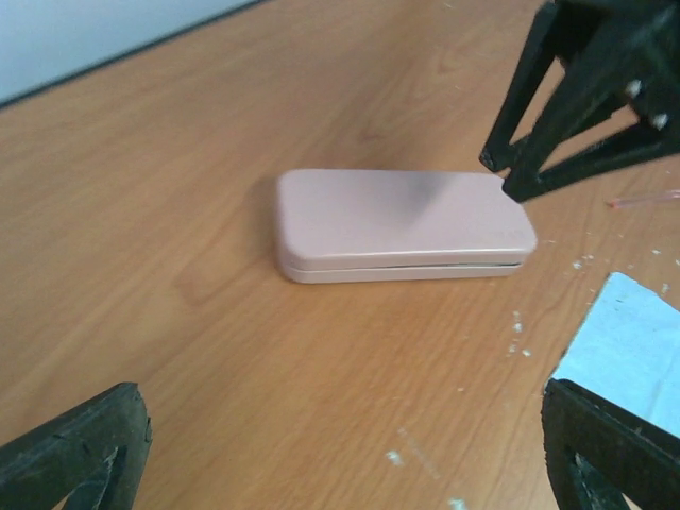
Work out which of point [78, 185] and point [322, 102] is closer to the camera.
point [78, 185]
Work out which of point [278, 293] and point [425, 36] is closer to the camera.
point [278, 293]
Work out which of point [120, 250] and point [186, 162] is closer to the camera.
point [120, 250]
